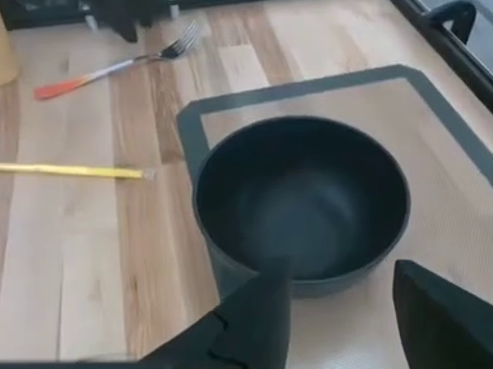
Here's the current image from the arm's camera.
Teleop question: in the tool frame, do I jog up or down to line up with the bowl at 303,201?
down
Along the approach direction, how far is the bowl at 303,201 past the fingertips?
23.2cm
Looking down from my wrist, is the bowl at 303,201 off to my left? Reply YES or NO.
YES
